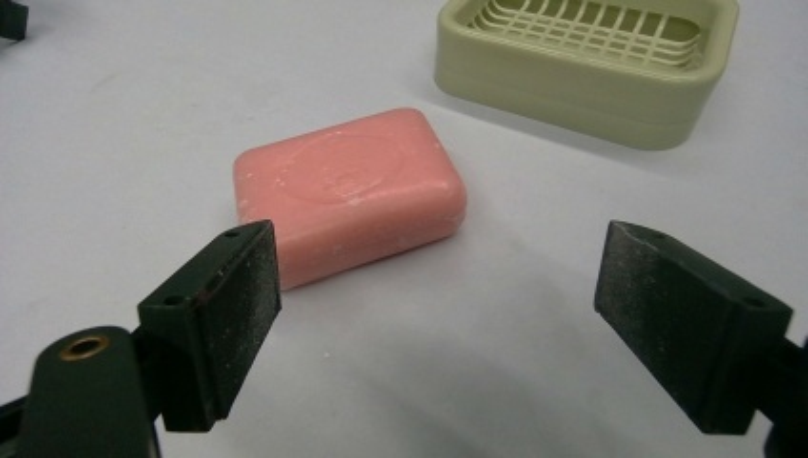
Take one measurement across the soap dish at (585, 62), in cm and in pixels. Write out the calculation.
Real span ≈ 11.8 cm
Edges: (435, 75), (721, 75)
Apparent span = 721 - 435 = 286 px
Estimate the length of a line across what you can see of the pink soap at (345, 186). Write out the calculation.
Real span ≈ 5.3 cm
Edges: (326, 128), (371, 262)
Apparent span = √((371 - 326)² + (262 - 128)²) = 141 px
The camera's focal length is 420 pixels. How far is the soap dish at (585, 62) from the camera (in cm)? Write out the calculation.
Depth = focal length · real span / apparent span = 420 · 11.8 / 286 = 17.3 cm
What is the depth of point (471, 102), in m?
0.205
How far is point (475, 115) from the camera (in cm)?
19.9
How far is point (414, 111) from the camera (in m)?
0.162
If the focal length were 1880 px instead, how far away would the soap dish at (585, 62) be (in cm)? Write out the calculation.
Depth = focal length · real span / apparent span = 1880 · 11.8 / 286 = 77.6 cm
